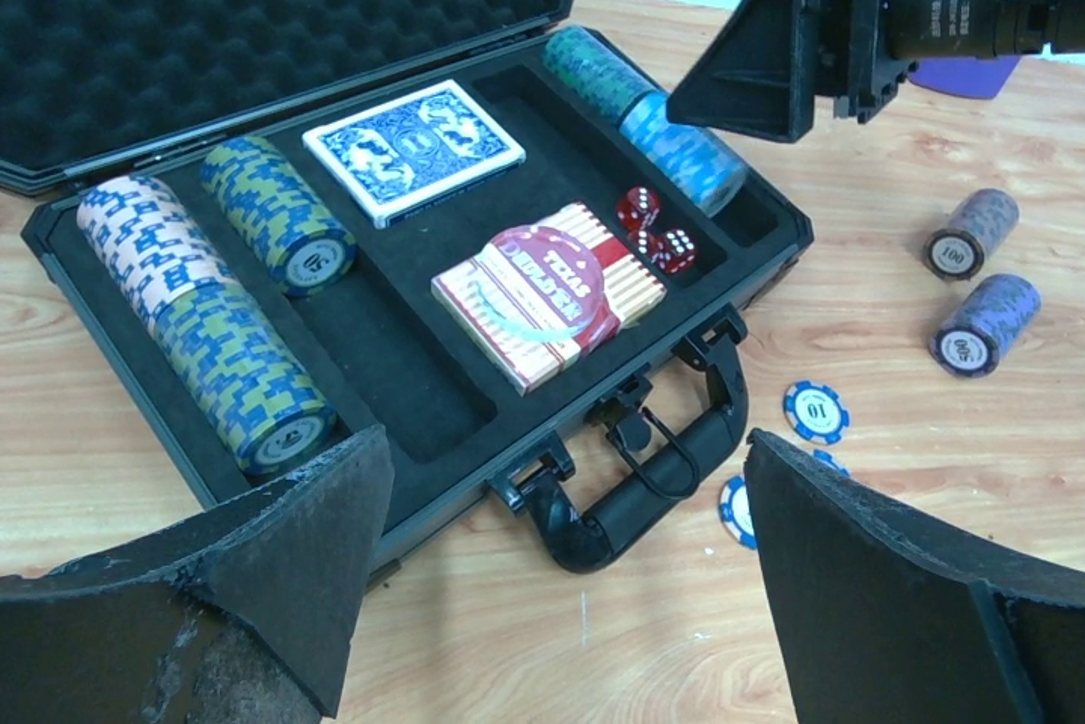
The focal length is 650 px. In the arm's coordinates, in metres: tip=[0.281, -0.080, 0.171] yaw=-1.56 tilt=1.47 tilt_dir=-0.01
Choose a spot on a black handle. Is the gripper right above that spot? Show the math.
Black handle: pixel (591, 539)
Going straight down, the gripper lands at: (495, 606)
Error right in the image ≈ 0.037 m
Error up in the image ≈ 0.025 m
Image right, in the arm's axes = (cos(yaw), sin(yaw)) = (cos(-1.56), sin(-1.56)) = (0.011, -1.000)
Image up, in the arm's axes = (-sin(yaw), cos(yaw)) = (1.000, 0.011)
Move = error right · image right + error up · image up = 0.037 · (0.011, -1.000) + 0.025 · (1.000, 0.011) = (0.025, -0.037) m
New position = tip + move = (0.281, -0.080) + (0.025, -0.037) = (0.306, -0.117) m
Distance to move = √(0.025² + (-0.037)²) = 0.045 m
Lined up (within 0.02 m)? 0.045 ≥ 0.02, so no
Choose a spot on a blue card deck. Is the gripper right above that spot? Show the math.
Blue card deck: pixel (422, 144)
Going straight down, the gripper lands at: (495, 606)
Error right in the image ≈ -0.058 m
Error up in the image ≈ 0.206 m
Image right, in the arm's axes = (cos(yaw), sin(yaw)) = (cos(-1.56), sin(-1.56)) = (0.011, -1.000)
Image up, in the arm's axes = (-sin(yaw), cos(yaw)) = (1.000, 0.011)
Move = error right · image right + error up · image up = -0.058 · (0.011, -1.000) + 0.206 · (1.000, 0.011) = (0.205, 0.060) m
New position = tip + move = (0.281, -0.080) + (0.205, 0.060) = (0.486, -0.020) m
Distance to move = √(0.205² + 0.060²) = 0.214 m
Lined up (within 0.02 m)? 0.214 ≥ 0.02, so no
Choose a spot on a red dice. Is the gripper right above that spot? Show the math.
Red dice: pixel (639, 204)
Going straight down, the gripper lands at: (495, 606)
Error right in the image ≈ 0.059 m
Error up in the image ≈ 0.203 m
Image right, in the arm's axes = (cos(yaw), sin(yaw)) = (cos(-1.56), sin(-1.56)) = (0.011, -1.000)
Image up, in the arm's axes = (-sin(yaw), cos(yaw)) = (1.000, 0.011)
Move = error right · image right + error up · image up = 0.059 · (0.011, -1.000) + 0.203 · (1.000, 0.011) = (0.204, -0.057) m
New position = tip + move = (0.281, -0.080) + (0.204, -0.057) = (0.485, -0.137) m
Distance to move = √(0.204² + (-0.057)²) = 0.212 m
Lined up (within 0.02 m)? 0.212 ≥ 0.02, so no
